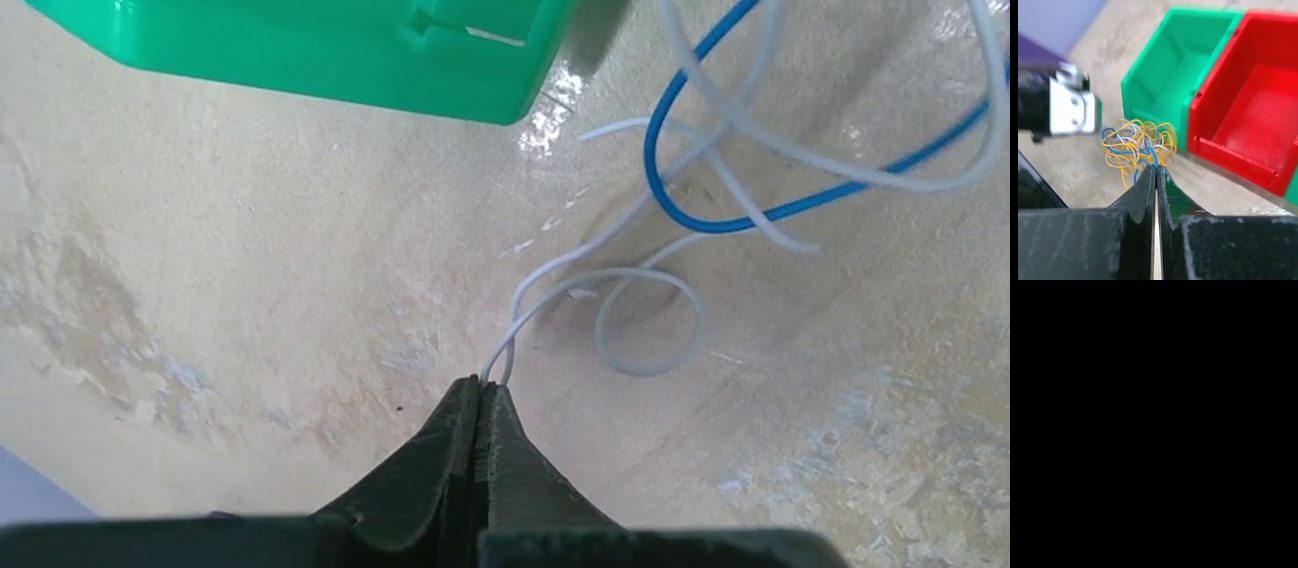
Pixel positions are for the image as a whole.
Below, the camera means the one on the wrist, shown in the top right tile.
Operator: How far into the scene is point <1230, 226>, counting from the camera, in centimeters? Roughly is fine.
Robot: 3 centimeters
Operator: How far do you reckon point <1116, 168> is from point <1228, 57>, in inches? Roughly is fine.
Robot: 9 inches
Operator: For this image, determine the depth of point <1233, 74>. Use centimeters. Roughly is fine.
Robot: 29 centimeters
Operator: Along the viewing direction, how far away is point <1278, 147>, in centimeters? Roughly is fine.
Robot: 27 centimeters
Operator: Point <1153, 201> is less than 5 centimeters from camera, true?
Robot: No
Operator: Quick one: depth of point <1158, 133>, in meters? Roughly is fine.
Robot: 0.32 meters
